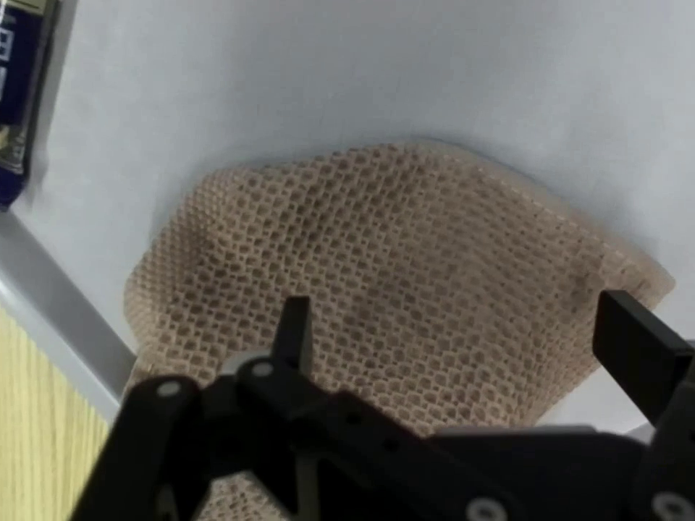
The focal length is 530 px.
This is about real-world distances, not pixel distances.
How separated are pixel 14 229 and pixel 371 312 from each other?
147 millimetres

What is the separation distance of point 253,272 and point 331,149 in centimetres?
5.5

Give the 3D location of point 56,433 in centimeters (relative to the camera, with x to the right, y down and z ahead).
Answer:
(-13.6, 8.0, 24.9)

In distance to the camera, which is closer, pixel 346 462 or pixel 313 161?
pixel 346 462

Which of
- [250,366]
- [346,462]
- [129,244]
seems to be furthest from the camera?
[129,244]

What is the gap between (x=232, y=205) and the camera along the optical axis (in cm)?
18.6

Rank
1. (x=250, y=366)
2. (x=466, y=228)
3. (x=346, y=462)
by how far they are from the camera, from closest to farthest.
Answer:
1. (x=346, y=462)
2. (x=250, y=366)
3. (x=466, y=228)

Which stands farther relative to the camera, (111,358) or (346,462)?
(111,358)

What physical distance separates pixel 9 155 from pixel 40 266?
45 mm

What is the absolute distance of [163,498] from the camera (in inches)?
3.28

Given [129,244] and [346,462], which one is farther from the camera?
[129,244]

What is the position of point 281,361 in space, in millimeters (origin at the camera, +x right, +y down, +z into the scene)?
(-14, 22, 113)

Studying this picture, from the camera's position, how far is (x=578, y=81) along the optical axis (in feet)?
0.61

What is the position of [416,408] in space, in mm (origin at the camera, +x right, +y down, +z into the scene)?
(24, 51, 183)

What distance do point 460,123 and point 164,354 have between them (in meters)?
0.13

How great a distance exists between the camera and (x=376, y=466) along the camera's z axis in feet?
0.26

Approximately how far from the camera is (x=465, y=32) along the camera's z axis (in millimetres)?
184

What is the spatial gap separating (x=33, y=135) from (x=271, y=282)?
4.30 inches

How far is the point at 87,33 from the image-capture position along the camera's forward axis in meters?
0.19

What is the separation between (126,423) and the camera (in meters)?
0.10

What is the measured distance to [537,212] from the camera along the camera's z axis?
0.606 feet

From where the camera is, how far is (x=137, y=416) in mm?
97

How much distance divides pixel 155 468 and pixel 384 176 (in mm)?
126
